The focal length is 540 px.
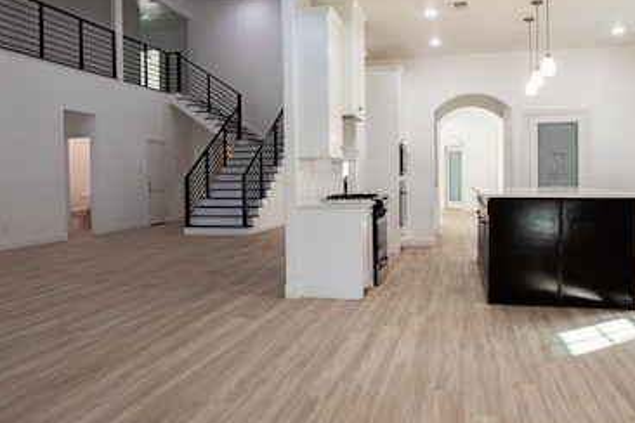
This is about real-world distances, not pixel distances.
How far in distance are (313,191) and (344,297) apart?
121 cm

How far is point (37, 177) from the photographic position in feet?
29.3

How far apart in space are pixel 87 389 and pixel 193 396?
618 millimetres

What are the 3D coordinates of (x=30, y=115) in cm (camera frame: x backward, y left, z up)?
(-879, 471, 159)

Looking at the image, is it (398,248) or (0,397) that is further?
(398,248)

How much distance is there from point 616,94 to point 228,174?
25.1ft

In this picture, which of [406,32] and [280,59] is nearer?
[406,32]

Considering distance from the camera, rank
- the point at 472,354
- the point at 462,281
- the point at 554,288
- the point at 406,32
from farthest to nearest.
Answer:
1. the point at 406,32
2. the point at 462,281
3. the point at 554,288
4. the point at 472,354

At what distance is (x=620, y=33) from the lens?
7.67m

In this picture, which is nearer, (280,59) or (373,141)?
(373,141)

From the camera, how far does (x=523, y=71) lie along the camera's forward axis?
29.1 ft

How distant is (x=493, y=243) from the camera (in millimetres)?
4940

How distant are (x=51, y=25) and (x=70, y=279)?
789cm

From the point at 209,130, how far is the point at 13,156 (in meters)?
5.53

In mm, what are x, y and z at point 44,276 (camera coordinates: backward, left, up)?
(-6329, 3199, -753)

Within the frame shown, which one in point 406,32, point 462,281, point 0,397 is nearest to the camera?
point 0,397

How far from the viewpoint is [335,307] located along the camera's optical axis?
191 inches

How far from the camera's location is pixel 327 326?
167 inches

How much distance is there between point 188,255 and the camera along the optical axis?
7963 millimetres

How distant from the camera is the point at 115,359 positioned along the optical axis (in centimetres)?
351

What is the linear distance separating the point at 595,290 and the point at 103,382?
405 centimetres

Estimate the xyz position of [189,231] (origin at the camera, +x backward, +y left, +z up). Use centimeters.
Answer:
(-1066, 252, -38)

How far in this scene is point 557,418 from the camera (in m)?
2.62
